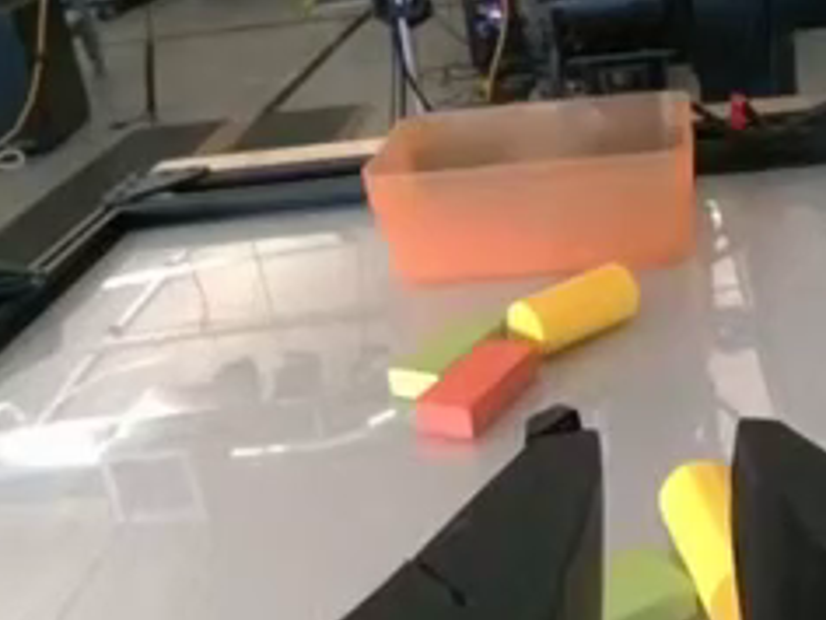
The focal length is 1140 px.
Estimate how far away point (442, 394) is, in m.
0.439
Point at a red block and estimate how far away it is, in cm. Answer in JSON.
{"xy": [491, 376], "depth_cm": 44.4}
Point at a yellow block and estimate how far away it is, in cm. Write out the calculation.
Location: (691, 495)
Endpoints: (692, 463), (703, 610)
Size in pixels = sqrt((703 - 692)**2 + (610 - 463)**2) = 147 px
Actual size ~ 4.4 cm
Depth = focal length * actual size / size in pixels = 1140 * 4.4 / 147 = 34.1 cm
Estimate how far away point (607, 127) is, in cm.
61.2
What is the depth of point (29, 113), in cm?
336.3
